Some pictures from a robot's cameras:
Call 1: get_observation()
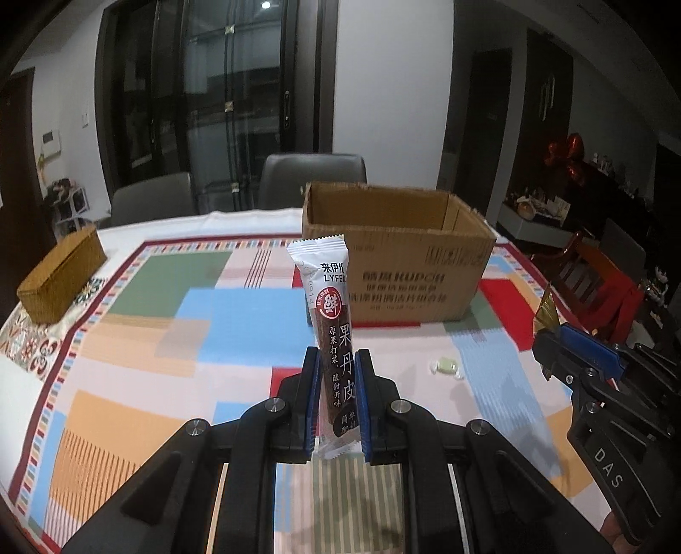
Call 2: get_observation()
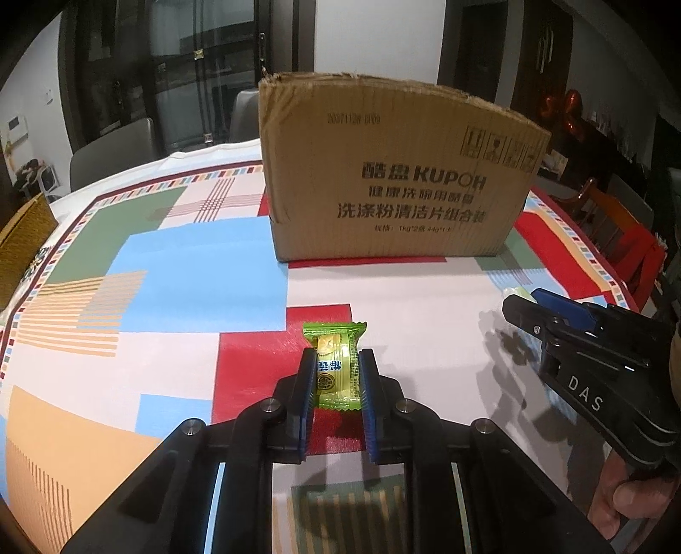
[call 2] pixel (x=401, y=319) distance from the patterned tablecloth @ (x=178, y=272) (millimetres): 205
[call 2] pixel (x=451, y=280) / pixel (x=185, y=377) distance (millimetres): 230
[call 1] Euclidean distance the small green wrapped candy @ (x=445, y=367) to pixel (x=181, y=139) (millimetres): 1696
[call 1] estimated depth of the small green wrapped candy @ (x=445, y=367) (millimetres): 294
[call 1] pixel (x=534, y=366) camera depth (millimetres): 295
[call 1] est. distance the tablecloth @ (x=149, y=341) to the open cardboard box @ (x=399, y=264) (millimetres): 364
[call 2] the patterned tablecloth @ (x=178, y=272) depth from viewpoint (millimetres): 217
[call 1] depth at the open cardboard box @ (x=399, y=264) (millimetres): 290
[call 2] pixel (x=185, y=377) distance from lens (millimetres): 151
